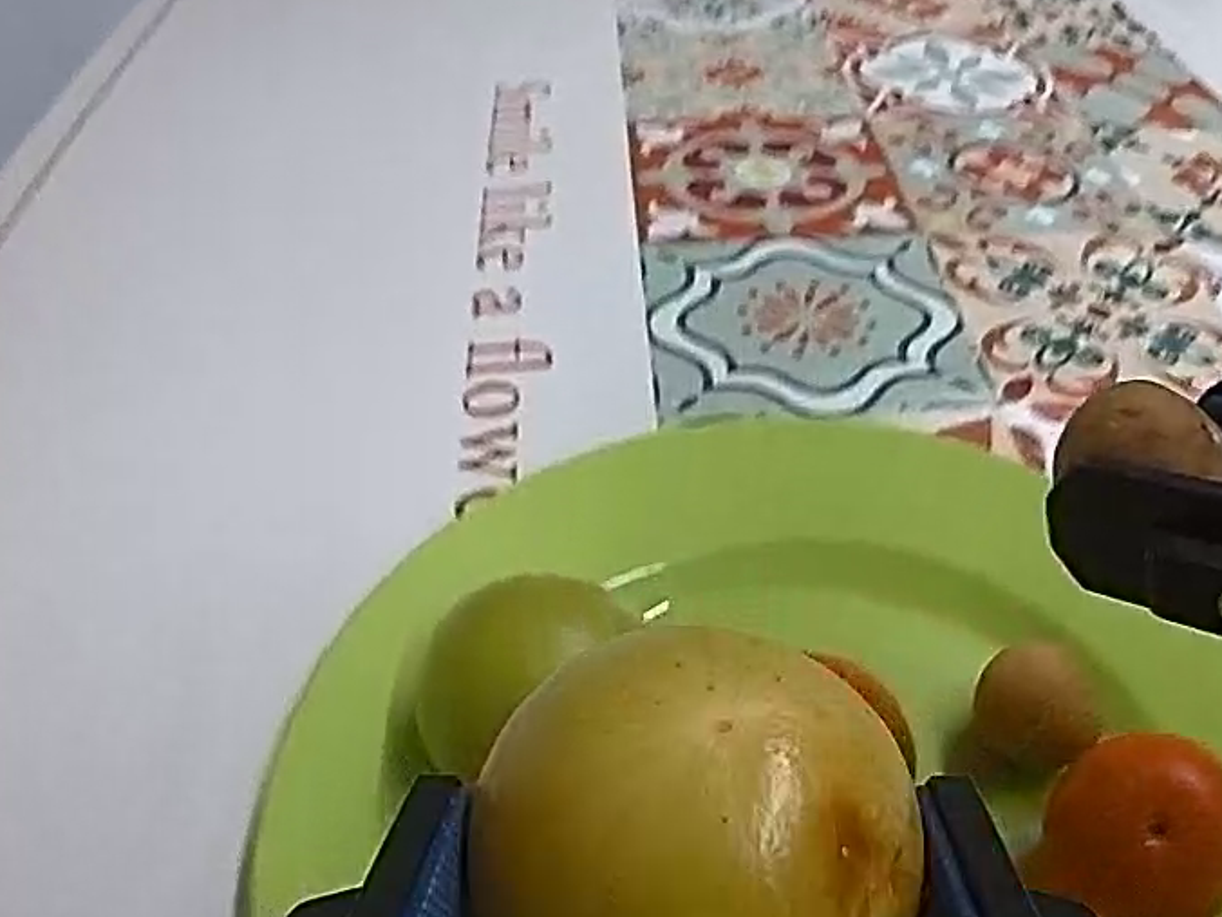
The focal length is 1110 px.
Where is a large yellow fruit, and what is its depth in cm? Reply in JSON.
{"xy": [698, 836], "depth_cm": 9.5}
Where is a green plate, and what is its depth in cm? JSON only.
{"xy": [899, 550], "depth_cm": 26.3}
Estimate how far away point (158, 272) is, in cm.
37.0
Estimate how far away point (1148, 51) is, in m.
0.52
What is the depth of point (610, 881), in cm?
9.5
